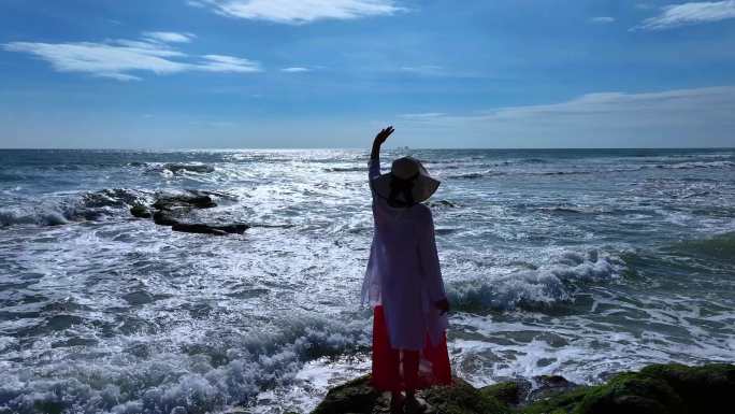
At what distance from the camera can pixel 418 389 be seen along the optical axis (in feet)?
13.8

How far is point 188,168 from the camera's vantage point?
4697 centimetres

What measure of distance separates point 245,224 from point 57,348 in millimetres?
9311

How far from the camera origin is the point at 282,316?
714cm

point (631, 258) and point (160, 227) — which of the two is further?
point (160, 227)

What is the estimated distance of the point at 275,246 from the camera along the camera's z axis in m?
12.7

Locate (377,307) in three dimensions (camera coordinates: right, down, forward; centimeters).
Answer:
(8, 77, 399)

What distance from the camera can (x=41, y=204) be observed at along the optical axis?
18.2 m

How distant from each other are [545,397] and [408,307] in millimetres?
2061

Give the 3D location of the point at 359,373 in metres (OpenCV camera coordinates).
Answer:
(-0.09, 1.84, 5.70)

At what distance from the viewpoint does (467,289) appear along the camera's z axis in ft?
27.7

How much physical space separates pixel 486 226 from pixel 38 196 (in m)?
19.4

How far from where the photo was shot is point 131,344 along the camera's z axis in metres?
6.22

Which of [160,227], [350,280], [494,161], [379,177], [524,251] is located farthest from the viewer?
[494,161]

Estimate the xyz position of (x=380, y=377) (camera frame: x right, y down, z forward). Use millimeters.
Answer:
(105, 1333, 4027)

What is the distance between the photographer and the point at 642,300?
331 inches

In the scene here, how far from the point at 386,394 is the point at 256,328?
116 inches

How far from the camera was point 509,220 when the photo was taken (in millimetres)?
16797

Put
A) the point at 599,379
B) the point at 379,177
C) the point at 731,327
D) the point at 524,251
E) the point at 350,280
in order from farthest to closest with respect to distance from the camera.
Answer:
1. the point at 524,251
2. the point at 350,280
3. the point at 731,327
4. the point at 599,379
5. the point at 379,177

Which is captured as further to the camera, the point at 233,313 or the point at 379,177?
the point at 233,313

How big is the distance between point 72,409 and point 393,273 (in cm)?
345

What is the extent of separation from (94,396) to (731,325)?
7996 millimetres
